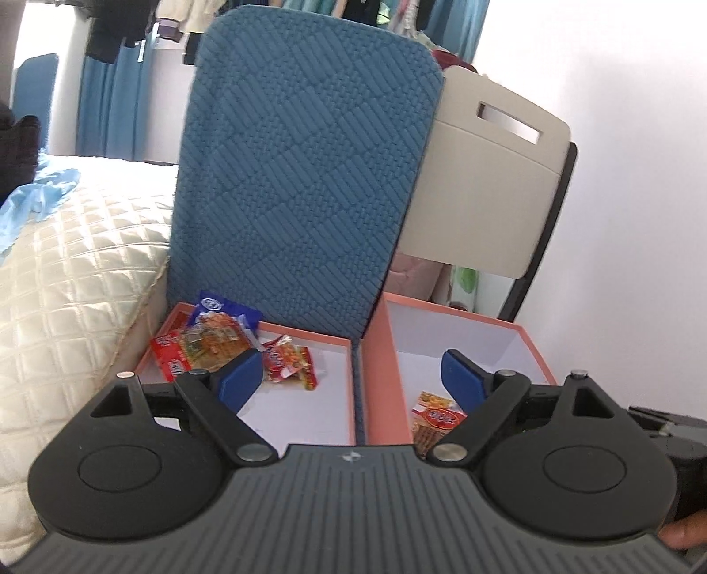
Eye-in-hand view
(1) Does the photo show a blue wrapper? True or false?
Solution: True.
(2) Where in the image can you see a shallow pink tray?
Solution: 308,336
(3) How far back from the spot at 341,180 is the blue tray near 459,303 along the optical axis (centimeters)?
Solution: Blue tray not visible.
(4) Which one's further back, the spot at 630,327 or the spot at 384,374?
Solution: The spot at 630,327.
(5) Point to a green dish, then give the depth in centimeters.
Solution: Not in frame.
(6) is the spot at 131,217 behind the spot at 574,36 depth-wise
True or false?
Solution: False.
